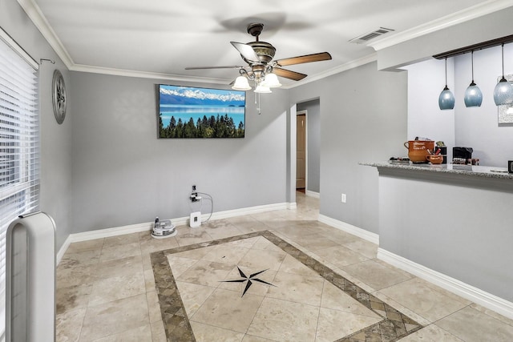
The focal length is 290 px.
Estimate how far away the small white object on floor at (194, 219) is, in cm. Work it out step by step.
Edges: (195, 211), (195, 227)
Physical span ≈ 24.2 cm
Span in the image = 227 - 211 = 16 px
Depth = focal length * physical span / span in the image = 290 * 24.2 / 16 = 438.6 cm
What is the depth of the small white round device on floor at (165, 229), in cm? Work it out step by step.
Edges: (151, 231), (177, 231)
Physical span ≈ 35.8 cm
Span in the image = 177 - 151 = 26 px
Depth = focal length * physical span / span in the image = 290 * 35.8 / 26 = 399.3 cm
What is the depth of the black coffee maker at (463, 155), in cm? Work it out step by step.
Edges: (452, 154), (472, 154)
Physical span ≈ 23.6 cm
Span in the image = 472 - 452 = 20 px
Depth = focal length * physical span / span in the image = 290 * 23.6 / 20 = 342.2 cm
